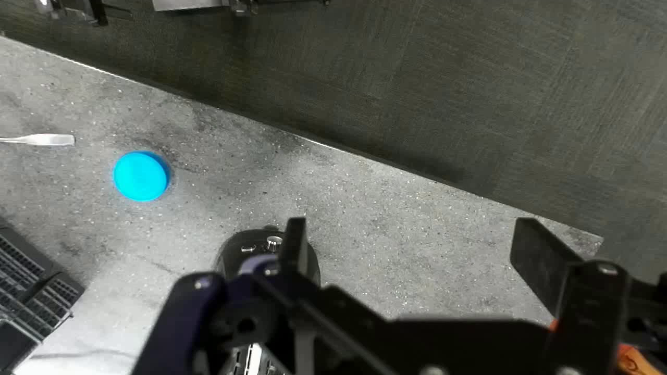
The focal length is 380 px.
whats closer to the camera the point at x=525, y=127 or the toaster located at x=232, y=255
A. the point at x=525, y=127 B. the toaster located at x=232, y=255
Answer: B. the toaster located at x=232, y=255
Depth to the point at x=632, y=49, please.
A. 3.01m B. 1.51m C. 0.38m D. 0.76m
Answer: B. 1.51m
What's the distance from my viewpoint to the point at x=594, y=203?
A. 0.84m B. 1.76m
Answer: B. 1.76m
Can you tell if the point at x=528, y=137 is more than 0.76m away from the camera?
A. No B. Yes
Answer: B. Yes
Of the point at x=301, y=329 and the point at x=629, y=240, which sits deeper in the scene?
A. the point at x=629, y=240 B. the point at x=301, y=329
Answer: A. the point at x=629, y=240
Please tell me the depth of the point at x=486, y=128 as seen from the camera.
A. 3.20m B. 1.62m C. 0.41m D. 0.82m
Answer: B. 1.62m
